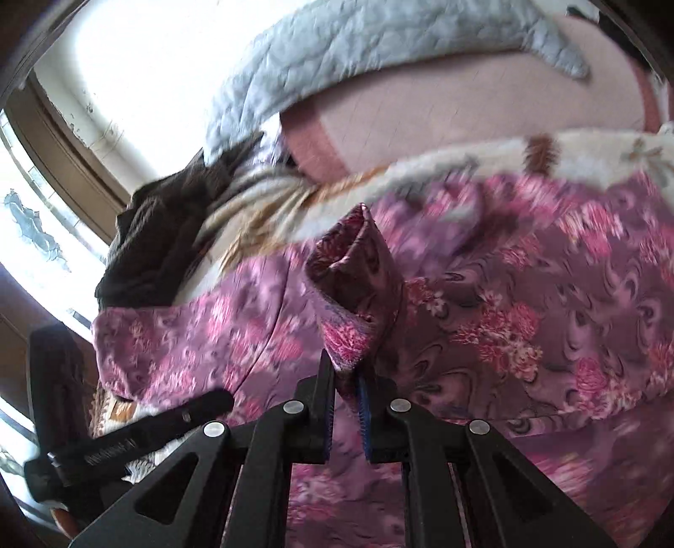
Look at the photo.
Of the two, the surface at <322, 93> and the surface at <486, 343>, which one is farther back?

The surface at <322, 93>.

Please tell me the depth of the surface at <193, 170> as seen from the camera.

39.8 centimeters.

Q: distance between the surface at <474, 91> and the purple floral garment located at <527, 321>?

30.5 centimeters.

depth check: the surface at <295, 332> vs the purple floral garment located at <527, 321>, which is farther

The surface at <295, 332>.

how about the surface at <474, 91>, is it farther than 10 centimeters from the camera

Yes.

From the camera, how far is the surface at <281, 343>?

19.5 centimeters.

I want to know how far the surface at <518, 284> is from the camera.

13.8 centimeters.

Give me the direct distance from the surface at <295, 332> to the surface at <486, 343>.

13.5 centimeters.

